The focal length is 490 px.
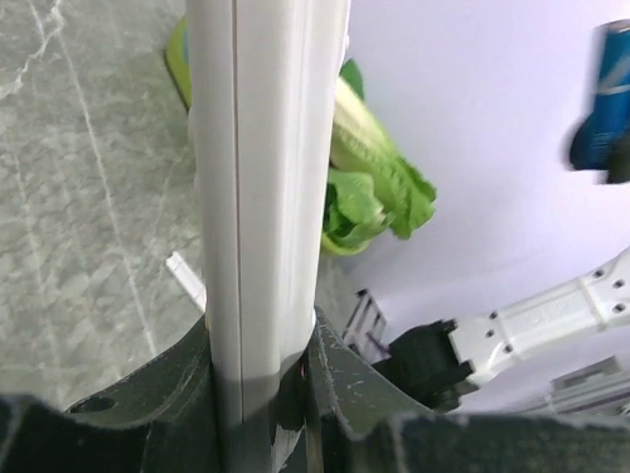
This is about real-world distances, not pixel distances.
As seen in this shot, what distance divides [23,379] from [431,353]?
1.250ft

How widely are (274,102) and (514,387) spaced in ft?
2.881

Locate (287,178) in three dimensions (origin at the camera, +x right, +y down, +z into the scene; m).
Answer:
(-0.004, -0.008, 0.071)

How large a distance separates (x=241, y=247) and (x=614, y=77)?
0.432 ft

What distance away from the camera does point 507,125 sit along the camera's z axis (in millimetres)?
743

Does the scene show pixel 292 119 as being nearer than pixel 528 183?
Yes

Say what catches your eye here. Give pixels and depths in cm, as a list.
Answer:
- remote (269, 140): 6.6 cm

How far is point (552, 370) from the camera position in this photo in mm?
806

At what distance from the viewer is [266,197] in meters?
0.071

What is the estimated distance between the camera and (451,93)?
0.752 metres

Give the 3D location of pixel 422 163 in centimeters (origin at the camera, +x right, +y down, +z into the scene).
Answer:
(16.7, -11.3, 78.3)

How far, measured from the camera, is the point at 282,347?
9.4 cm

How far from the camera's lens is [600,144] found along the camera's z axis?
0.512 feet

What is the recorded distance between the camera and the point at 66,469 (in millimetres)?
42

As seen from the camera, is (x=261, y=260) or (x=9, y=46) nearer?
(x=261, y=260)

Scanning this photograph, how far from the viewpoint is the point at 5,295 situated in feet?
0.854

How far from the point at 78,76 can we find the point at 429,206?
1.529ft
